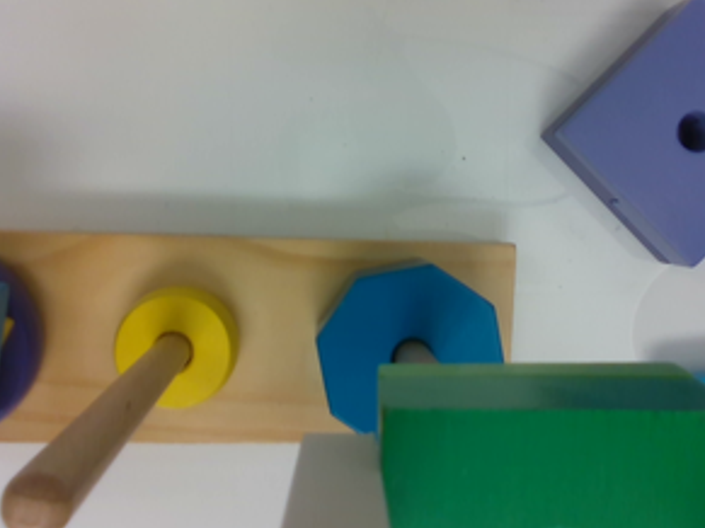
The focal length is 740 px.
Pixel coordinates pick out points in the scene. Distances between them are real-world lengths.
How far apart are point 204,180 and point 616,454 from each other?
9.22 inches

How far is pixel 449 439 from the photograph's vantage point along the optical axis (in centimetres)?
12.6

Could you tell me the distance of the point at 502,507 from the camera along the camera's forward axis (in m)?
0.13

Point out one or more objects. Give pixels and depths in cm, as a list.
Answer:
- blue octagon (374,345): 28.1 cm
- green block (556,468): 12.5 cm

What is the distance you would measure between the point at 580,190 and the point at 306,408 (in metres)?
0.15

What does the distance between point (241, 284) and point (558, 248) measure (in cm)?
14.1

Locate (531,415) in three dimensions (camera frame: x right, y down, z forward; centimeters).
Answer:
(3.0, 2.5, 12.5)

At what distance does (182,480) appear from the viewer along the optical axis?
33.2 cm

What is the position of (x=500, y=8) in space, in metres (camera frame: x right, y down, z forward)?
(0.064, -0.110, 0.320)

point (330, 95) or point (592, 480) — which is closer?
point (592, 480)

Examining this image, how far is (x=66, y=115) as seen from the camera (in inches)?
12.46

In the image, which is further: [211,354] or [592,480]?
[211,354]

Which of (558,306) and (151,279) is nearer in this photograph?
(151,279)

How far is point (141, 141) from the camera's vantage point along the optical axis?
1.045 feet

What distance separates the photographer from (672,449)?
0.12 metres

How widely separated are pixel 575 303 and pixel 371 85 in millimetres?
133

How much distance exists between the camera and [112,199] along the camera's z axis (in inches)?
12.60

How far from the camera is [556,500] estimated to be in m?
0.13
